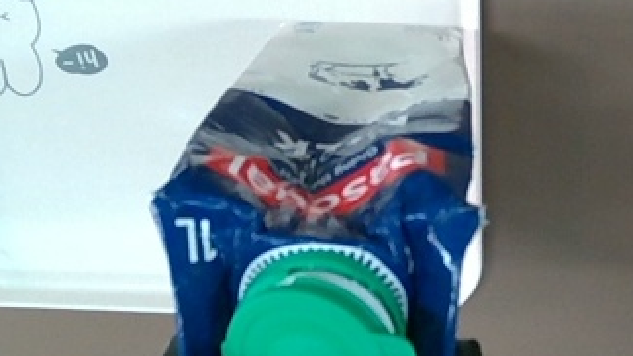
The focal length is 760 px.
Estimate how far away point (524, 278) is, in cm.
39.3
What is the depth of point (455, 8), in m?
0.353
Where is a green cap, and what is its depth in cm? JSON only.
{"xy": [320, 353], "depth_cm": 11.5}
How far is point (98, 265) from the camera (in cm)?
42.1
